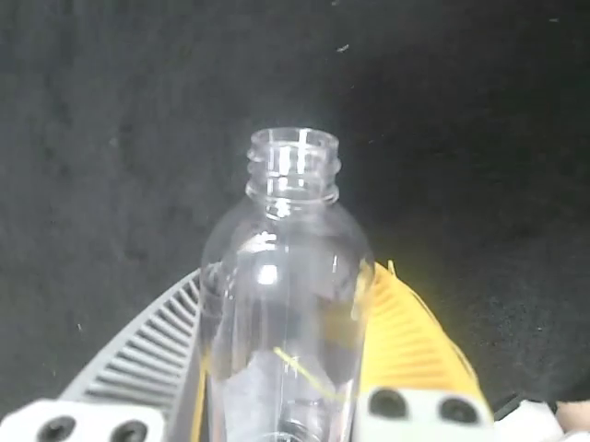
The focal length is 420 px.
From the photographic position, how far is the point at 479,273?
6.09 inches

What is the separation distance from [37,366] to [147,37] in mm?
159

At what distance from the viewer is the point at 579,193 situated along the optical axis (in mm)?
141

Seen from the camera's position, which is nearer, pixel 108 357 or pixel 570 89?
pixel 108 357

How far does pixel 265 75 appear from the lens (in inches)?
5.50

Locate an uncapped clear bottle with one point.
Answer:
[280,305]

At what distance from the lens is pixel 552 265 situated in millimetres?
150

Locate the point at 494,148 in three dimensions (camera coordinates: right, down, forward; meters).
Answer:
(0.069, -0.022, 0.139)

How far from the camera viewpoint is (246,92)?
0.468 ft

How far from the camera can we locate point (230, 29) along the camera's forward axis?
0.136 m

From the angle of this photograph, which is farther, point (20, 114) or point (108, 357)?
point (20, 114)

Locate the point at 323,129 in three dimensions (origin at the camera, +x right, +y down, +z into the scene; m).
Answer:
(0.013, -0.029, 0.143)

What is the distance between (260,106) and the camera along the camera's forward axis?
0.144 metres

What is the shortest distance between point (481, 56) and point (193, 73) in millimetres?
93

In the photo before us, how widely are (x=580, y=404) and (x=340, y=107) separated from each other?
0.505ft

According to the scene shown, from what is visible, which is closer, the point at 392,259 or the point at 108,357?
the point at 108,357

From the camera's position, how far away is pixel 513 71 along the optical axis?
13.0cm

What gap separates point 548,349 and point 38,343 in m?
0.217
